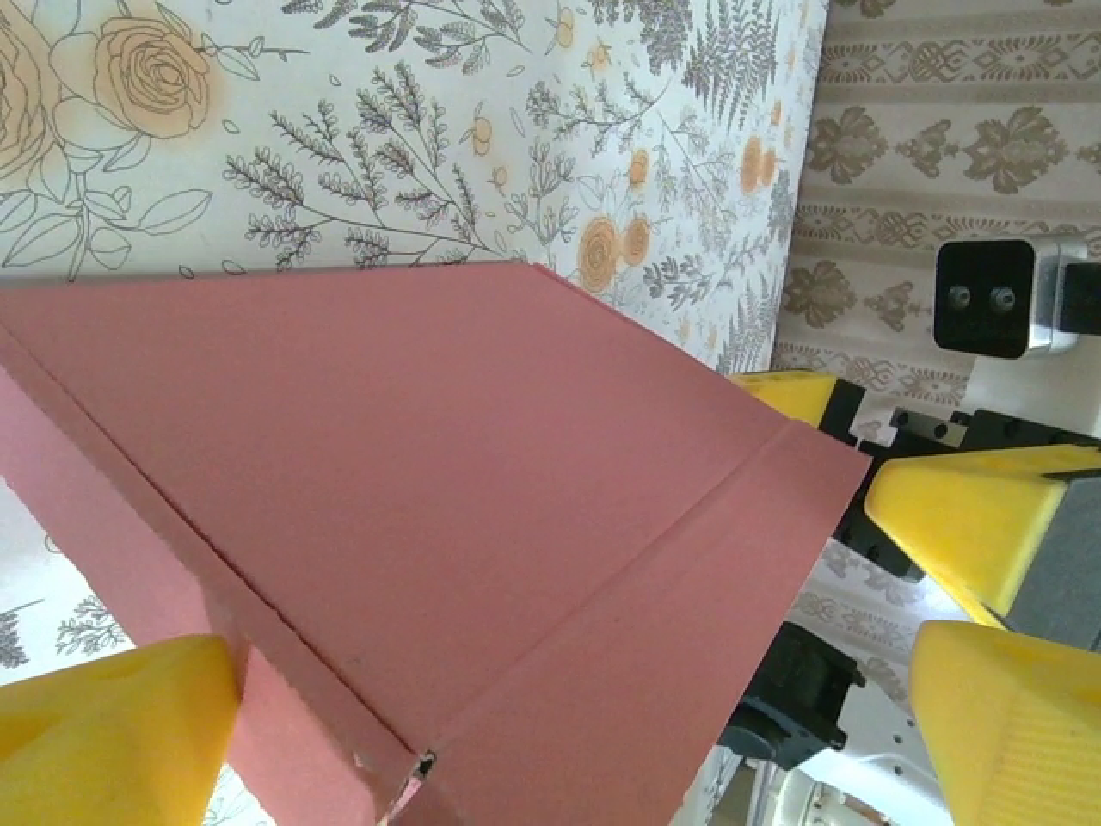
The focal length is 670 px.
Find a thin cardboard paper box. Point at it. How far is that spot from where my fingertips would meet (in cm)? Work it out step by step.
Where the fingertips would meet: at (569, 659), depth: about 9.4 cm
Thin cardboard paper box: at (491, 534), depth: about 12.4 cm
Forward = object depth - fingertip depth = 12.4 - 9.4 = 3.0 cm
Right of the fingertips: about -1.4 cm
Down from the fingertips: about -1.2 cm
Distance = sqrt(forward^2 + right^2 + down^2) = sqrt(3.0^2 + (-1.4)^2 + (-1.2)^2) = 3.5 cm
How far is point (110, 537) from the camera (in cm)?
11.1
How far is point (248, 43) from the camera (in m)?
0.175
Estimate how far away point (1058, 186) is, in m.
0.541
